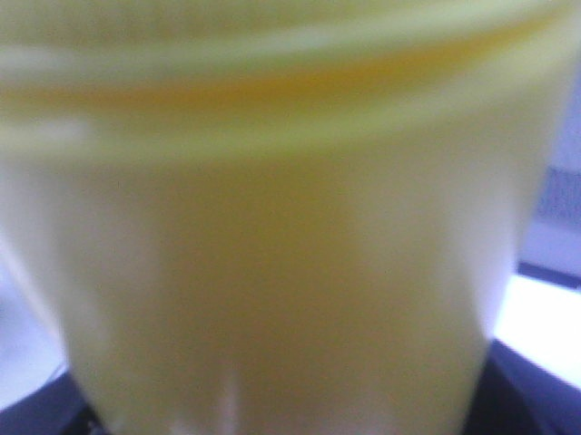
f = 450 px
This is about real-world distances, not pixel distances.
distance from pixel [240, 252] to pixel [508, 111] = 23 centimetres
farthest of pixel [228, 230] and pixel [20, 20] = pixel [20, 20]
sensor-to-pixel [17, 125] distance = 14 centimetres
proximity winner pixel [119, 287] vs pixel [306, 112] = pixel [119, 287]
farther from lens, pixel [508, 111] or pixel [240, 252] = pixel [508, 111]
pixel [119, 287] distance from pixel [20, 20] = 12 centimetres
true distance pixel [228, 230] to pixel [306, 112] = 5 centimetres
